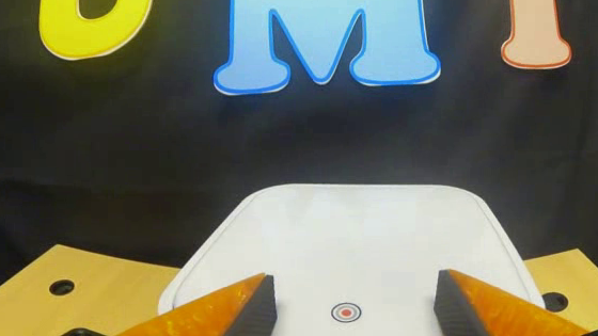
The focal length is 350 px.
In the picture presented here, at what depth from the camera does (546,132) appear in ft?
1.553

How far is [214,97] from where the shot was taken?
1.551 feet

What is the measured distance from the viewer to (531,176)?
0.499 metres

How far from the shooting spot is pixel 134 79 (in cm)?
46.8

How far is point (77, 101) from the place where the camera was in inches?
18.99

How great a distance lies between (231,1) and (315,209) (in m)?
0.362

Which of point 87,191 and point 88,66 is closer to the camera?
point 88,66

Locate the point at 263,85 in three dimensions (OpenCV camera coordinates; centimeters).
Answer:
(-5.2, -12.8, 46.1)

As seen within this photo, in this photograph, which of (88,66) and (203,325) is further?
(88,66)

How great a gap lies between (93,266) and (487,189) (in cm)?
71.3

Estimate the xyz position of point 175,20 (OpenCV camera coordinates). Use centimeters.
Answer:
(-19.2, -23.6, 43.8)

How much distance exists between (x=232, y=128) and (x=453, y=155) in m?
0.339

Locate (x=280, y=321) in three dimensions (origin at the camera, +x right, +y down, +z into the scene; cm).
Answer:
(-1.2, 8.2, 14.7)

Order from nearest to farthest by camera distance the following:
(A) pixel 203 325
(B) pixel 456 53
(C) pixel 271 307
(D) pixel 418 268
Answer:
1. (A) pixel 203 325
2. (C) pixel 271 307
3. (D) pixel 418 268
4. (B) pixel 456 53

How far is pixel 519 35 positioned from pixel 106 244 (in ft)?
2.797

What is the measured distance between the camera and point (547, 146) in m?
0.481

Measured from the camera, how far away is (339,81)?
457mm

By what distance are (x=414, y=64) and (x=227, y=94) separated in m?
0.271

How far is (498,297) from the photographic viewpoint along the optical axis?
0.114 metres

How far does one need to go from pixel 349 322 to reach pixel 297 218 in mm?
107

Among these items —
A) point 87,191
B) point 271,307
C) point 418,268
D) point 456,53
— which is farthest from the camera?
point 87,191

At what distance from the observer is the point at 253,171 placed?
0.507 m

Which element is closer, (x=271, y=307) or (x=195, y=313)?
(x=195, y=313)
